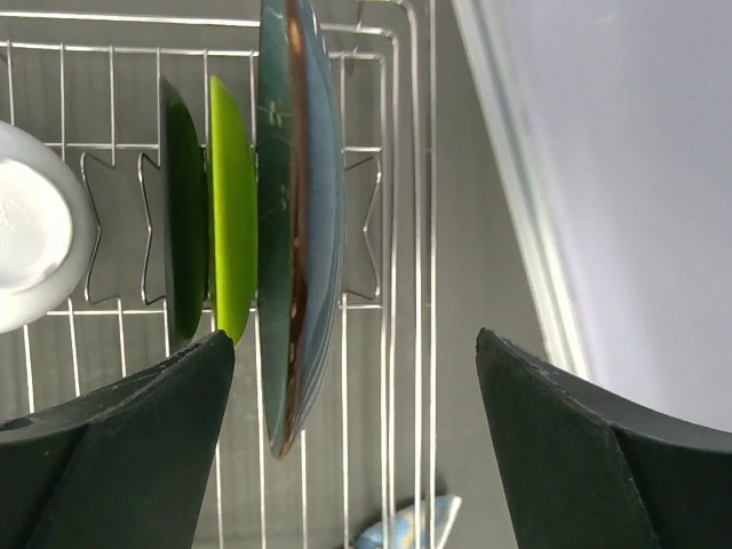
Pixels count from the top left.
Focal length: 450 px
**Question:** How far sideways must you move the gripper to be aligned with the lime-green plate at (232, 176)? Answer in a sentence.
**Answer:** I'd say 5.1 cm left.

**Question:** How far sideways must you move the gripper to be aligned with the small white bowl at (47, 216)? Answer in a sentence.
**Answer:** I'd say 14.0 cm left.

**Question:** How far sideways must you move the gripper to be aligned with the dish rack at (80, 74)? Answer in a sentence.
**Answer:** I'd say 19.2 cm left.

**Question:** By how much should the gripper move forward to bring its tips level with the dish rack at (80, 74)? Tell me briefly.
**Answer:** About 22.4 cm, forward only.

